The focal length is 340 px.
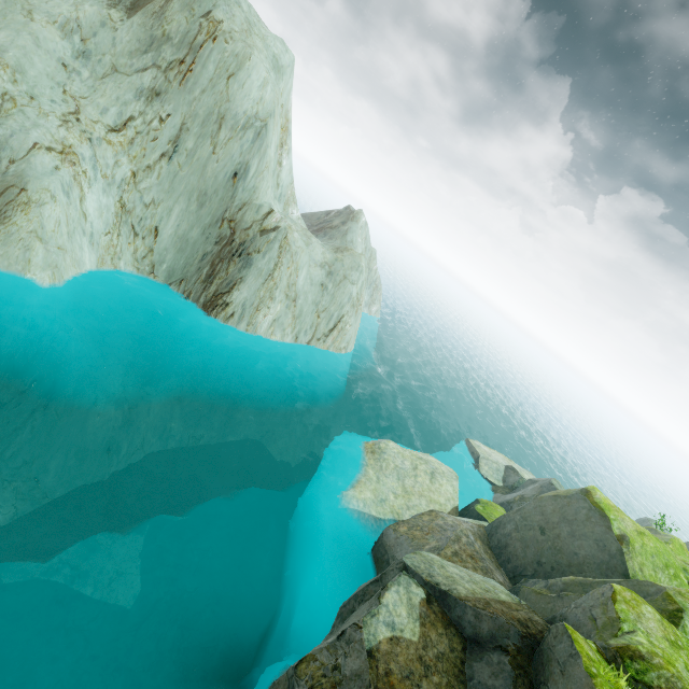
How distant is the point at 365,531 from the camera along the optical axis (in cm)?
1398

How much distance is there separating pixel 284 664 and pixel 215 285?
16.6 meters

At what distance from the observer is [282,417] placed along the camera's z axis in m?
24.1

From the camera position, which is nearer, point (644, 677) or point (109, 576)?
point (644, 677)

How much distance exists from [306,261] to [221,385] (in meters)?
9.26

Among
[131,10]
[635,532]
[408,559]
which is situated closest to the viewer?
[408,559]

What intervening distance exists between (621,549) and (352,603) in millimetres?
9323

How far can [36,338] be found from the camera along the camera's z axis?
14281 millimetres

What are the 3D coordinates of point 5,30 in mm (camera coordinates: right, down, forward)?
(-13230, -12262, 13461)

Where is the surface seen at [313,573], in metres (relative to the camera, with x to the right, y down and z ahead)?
(-1.06, 7.89, 11.88)

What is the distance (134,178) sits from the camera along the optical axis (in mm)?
16859

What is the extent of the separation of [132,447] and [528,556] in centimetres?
1885

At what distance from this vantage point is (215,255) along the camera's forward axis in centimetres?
1914

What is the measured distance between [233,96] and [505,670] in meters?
23.3

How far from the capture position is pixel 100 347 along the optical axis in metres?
16.3

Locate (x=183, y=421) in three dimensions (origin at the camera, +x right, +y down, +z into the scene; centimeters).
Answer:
(-929, 444, 1989)

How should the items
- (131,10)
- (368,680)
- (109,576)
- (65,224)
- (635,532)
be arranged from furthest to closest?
(131,10) > (65,224) > (635,532) > (109,576) > (368,680)

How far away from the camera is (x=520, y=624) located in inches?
290

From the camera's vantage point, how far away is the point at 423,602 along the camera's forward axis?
25.3 ft

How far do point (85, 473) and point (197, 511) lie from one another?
23.0 ft

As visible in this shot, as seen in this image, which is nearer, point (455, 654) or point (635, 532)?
point (455, 654)

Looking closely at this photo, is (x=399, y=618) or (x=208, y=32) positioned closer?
(x=399, y=618)

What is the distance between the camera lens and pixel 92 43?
49.9 feet
